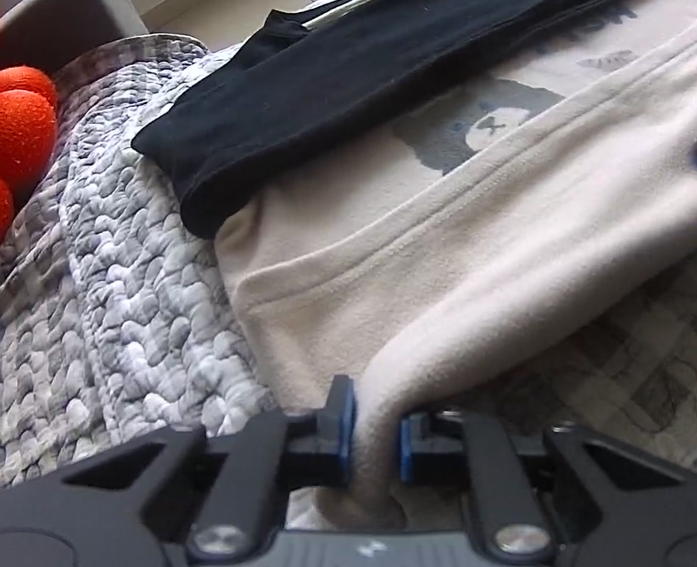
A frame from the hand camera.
1. The surface at (460, 7) to the surface at (503, 331), how far in m? Just the number.
0.249
2. From where this photo was taken, how far away is the surface at (460, 7) in m? Just the number.
0.291
3. How far do you reckon the surface at (498, 112) is from the surface at (438, 193) in m? Just the number.
0.066
4. What's the z-distance of the surface at (220, 519) from the camera in m? Just the number.
0.065
5. The surface at (81, 369) — depth in m? Just the number.
0.259
6. Find the distance between the surface at (503, 331) and the camera. Answer in m. Just the number.
0.134
7. I want to know how far the surface at (438, 432) is from the camera. Answer in m. Just the number.
0.111
